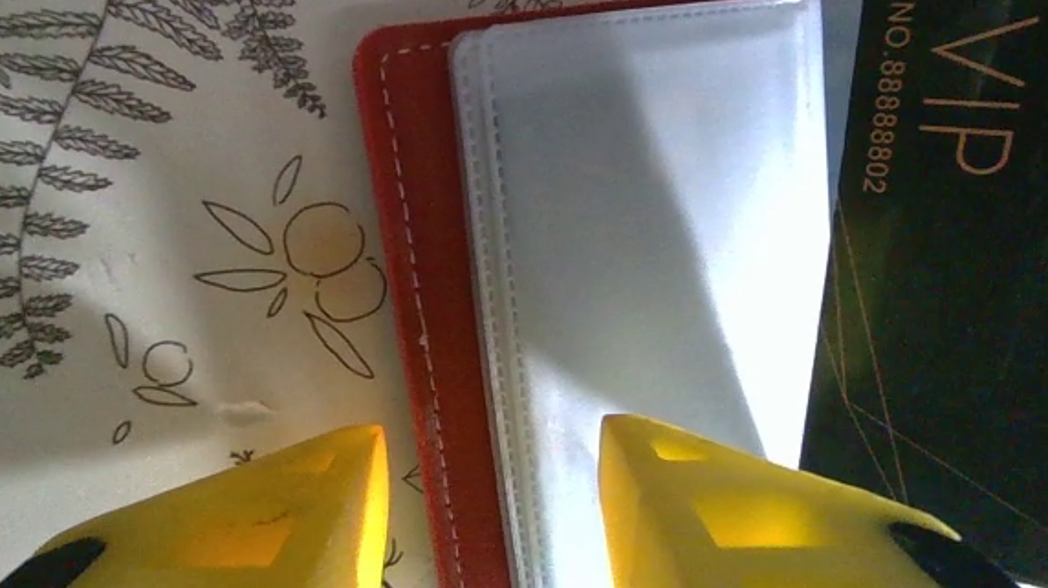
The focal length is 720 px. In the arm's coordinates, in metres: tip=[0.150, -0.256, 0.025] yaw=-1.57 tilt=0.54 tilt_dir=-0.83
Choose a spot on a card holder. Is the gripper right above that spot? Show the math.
Card holder: pixel (644, 156)
Spot straight below the gripper: (485, 445)
Error right in the picture ≈ 0.022 m
Error up in the picture ≈ 0.039 m
Picture right, in the arm's axes = (cos(yaw), sin(yaw)) = (cos(-1.57), sin(-1.57)) = (0.001, -1.000)
Picture up, in the arm's axes = (-sin(yaw), cos(yaw)) = (1.000, 0.001)
Move = error right × picture right + error up × picture up = 0.022 × (0.001, -1.000) + 0.039 × (1.000, 0.001) = (0.039, -0.022) m
Goal = tip + move = (0.150, -0.256) + (0.039, -0.022) = (0.189, -0.278) m
Length of the move = √(0.039² + (-0.022)²) = 0.045 m
Lined up (within 0.02 m)? 0.045 ≥ 0.02, so no
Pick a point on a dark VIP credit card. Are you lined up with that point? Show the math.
Dark VIP credit card: pixel (937, 380)
Spot straight below the gripper: (485, 445)
Error right in the picture ≈ 0.054 m
Error up in the picture ≈ 0.009 m
Picture right, in the arm's axes = (cos(yaw), sin(yaw)) = (cos(-1.57), sin(-1.57)) = (0.001, -1.000)
Picture up, in the arm's axes = (-sin(yaw), cos(yaw)) = (1.000, 0.001)
Move = error right × picture right + error up × picture up = 0.054 × (0.001, -1.000) + 0.009 × (1.000, 0.001) = (0.009, -0.054) m
Goal = tip + move = (0.150, -0.256) + (0.009, -0.054) = (0.159, -0.310) m
Length of the move = √(0.009² + (-0.054)²) = 0.055 m
Lined up (within 0.02 m)? 0.055 ≥ 0.02, so no
